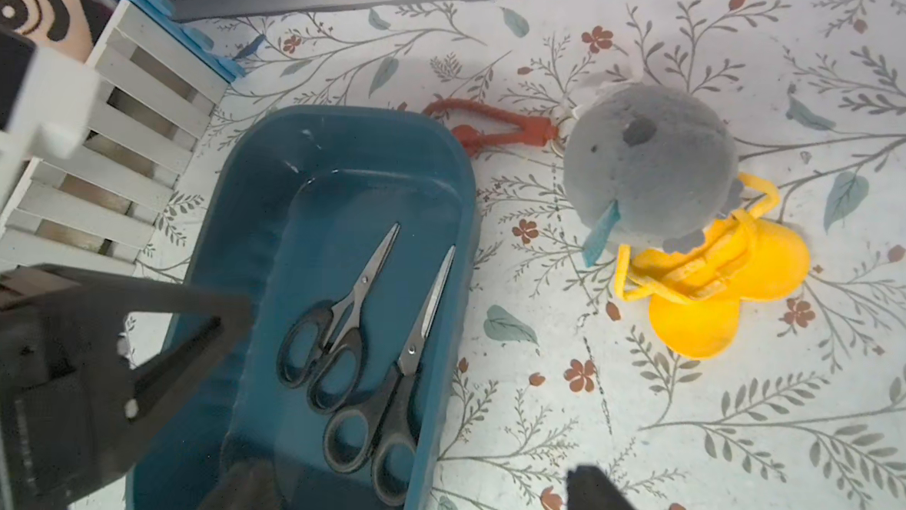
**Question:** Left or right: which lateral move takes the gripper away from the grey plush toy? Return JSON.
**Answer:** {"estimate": "left"}

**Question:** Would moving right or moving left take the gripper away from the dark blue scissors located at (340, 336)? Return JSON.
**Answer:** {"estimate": "right"}

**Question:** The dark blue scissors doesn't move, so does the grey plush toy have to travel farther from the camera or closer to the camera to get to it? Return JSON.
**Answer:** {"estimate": "farther"}

